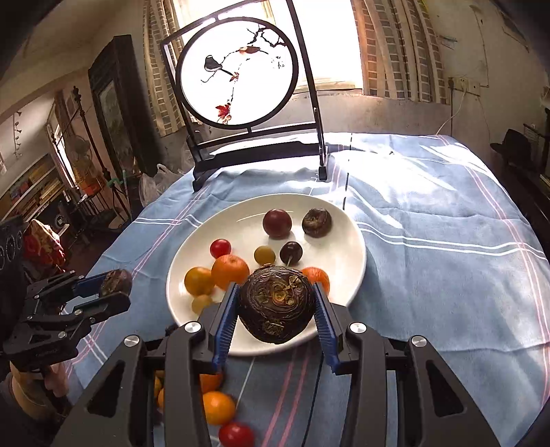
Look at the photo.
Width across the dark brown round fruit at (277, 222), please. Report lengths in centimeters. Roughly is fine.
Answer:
In reality, the dark brown round fruit at (277, 222) is 4 cm wide.
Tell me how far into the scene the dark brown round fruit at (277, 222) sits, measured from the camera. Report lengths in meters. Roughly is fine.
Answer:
The depth of the dark brown round fruit at (277, 222) is 0.29 m.
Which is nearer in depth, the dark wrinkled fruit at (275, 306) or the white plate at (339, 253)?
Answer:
Comparing the dark wrinkled fruit at (275, 306) and the white plate at (339, 253), the smaller distance from the camera belongs to the dark wrinkled fruit.
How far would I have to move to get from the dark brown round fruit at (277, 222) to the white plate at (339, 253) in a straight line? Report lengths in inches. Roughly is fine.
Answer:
Taking depth into account, the dark brown round fruit at (277, 222) and the white plate at (339, 253) are 4 in apart.
